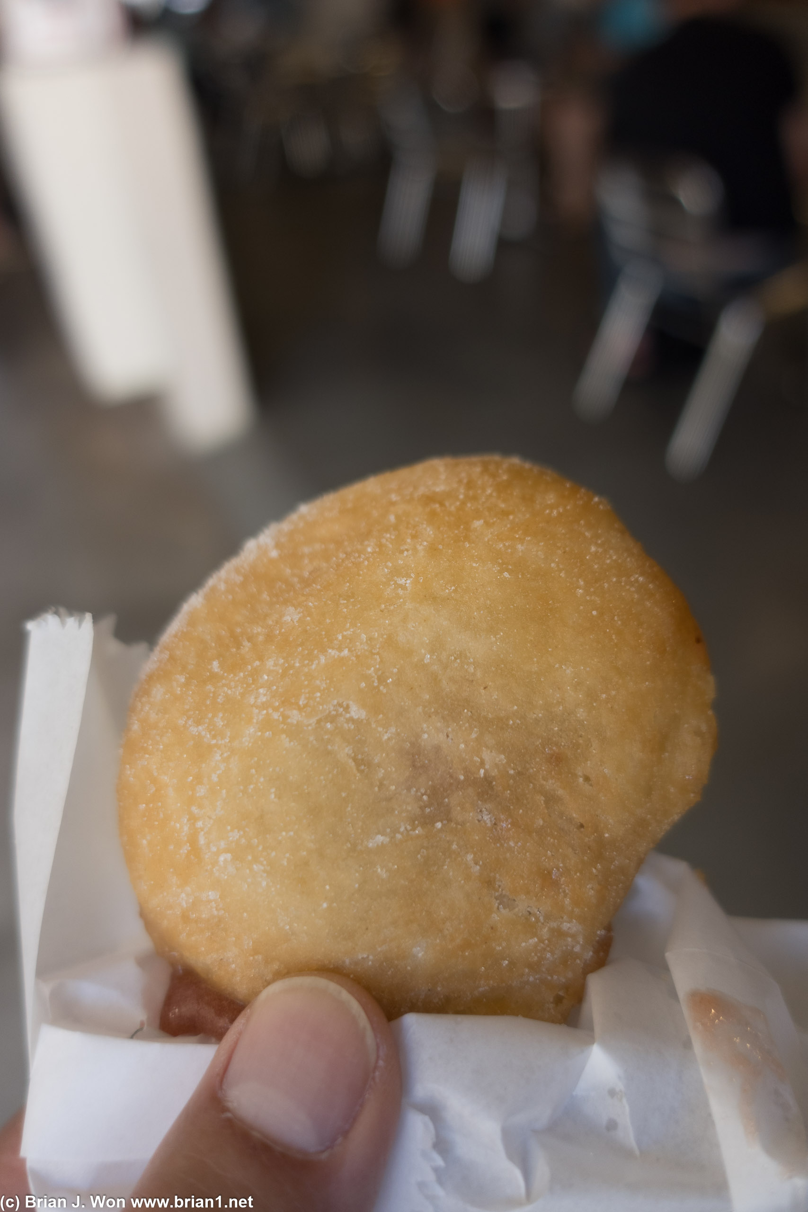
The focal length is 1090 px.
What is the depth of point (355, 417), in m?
2.30
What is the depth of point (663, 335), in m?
2.27
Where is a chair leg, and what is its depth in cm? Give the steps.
Location: (714, 388)
Edge pixels: (677, 477), (750, 298)
Apparent size = sqrt((750 - 677)^2 + (477 - 298)^2) = 193 px
Physical size: about 37.0 cm
Distance from the camera = focal length * physical size / apparent size = 1090 * 37.0 / 193 = 209.0 cm
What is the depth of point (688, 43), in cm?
200.6
